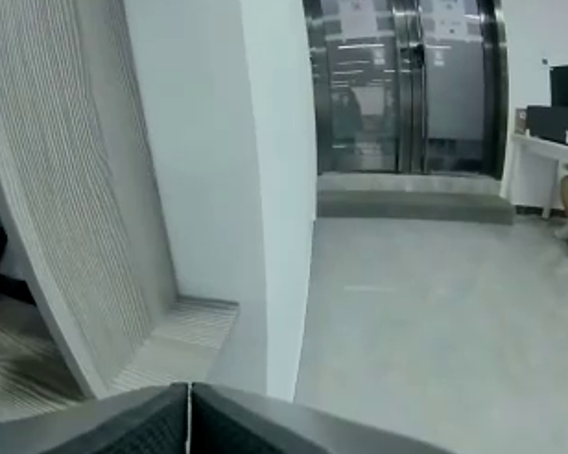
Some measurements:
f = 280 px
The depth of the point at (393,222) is 256 centimeters.
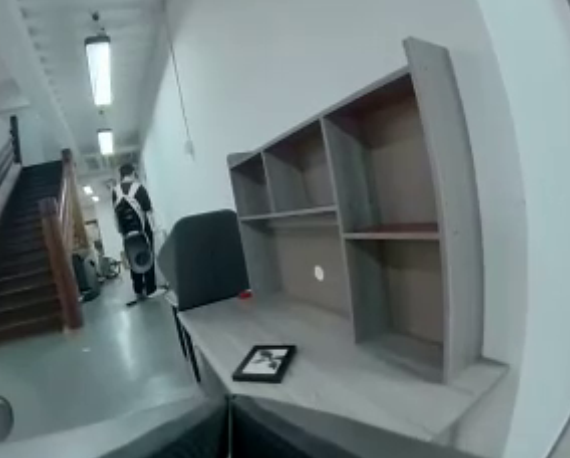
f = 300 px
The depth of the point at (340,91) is 79 centimeters.
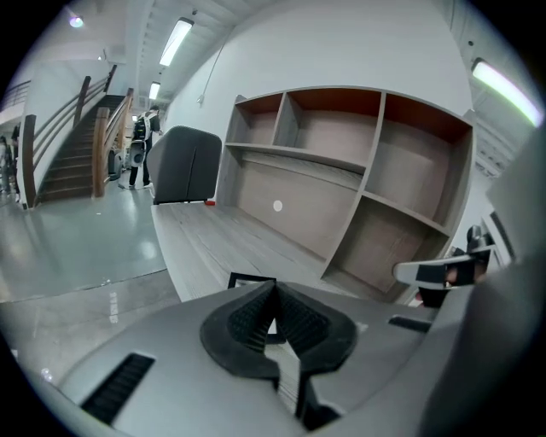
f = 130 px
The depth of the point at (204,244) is 37 centimeters.
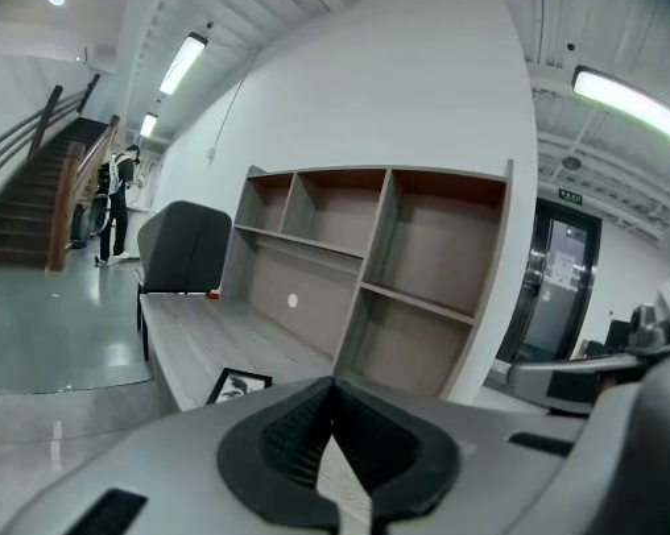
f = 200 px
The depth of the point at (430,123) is 51 centimeters.
